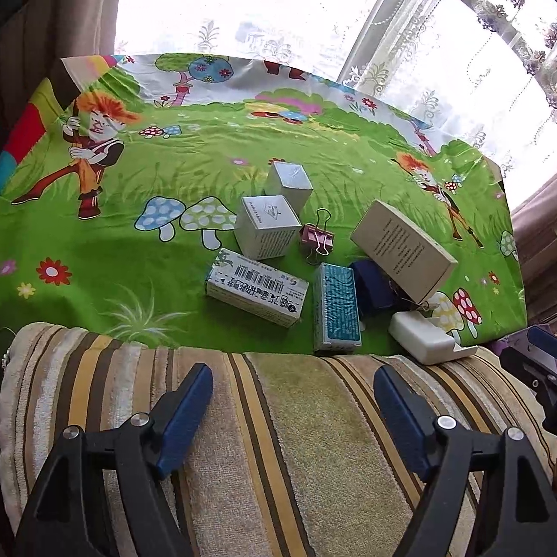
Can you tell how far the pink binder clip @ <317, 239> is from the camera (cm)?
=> 23.7
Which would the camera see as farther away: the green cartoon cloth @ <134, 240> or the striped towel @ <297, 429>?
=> green cartoon cloth
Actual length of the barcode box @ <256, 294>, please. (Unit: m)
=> 0.072
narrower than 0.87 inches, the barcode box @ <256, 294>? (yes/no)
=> No
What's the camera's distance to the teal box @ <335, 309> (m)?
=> 0.200
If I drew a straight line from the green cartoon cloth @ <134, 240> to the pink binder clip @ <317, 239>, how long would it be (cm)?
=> 16.6
